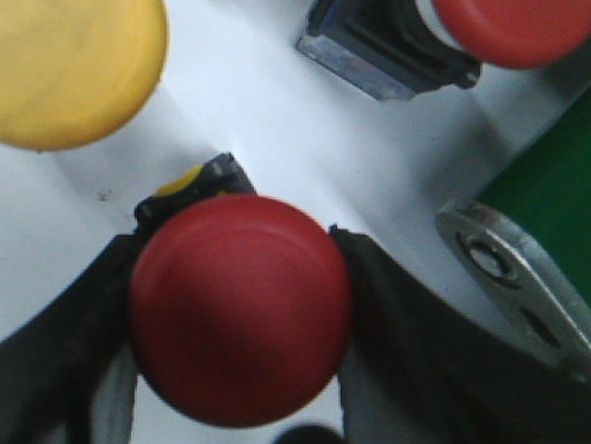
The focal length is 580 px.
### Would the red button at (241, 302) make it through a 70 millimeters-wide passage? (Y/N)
Y

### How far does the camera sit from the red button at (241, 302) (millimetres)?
97 millimeters

